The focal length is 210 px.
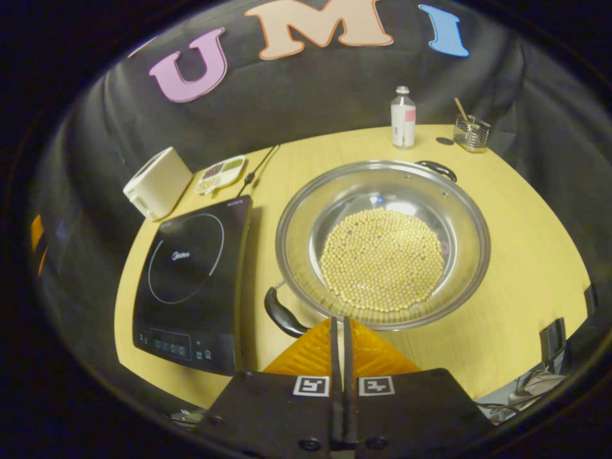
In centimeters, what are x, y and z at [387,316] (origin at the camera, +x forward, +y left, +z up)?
(21.3, -9.5, -12.1)

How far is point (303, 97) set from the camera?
1.613 feet

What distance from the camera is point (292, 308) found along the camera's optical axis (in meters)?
0.274

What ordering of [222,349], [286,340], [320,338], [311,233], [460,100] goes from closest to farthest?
[320,338]
[222,349]
[286,340]
[311,233]
[460,100]

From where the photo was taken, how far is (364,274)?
0.273 m

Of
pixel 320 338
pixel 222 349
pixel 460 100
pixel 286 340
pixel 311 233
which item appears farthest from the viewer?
pixel 460 100

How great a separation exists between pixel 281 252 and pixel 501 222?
1.272ft

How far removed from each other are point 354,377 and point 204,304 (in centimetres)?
25.2

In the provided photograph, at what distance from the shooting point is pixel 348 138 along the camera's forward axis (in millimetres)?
563

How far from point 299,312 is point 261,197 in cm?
31.2

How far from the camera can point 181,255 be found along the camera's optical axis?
328 mm

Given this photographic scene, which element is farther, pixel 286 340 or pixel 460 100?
pixel 460 100

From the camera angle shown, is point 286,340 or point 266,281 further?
point 266,281

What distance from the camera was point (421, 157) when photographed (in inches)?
16.52

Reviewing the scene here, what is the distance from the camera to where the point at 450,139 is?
1.471ft

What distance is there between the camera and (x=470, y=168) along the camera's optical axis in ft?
1.152

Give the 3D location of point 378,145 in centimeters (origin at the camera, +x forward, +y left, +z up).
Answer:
(49.9, -19.2, 27.0)

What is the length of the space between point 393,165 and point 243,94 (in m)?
0.510

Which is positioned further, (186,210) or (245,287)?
(186,210)

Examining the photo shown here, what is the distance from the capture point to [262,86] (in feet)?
1.470

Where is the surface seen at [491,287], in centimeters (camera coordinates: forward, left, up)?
(19.3, -26.3, -9.7)

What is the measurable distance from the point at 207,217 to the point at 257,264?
0.153 metres

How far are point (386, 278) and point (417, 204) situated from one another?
149 millimetres
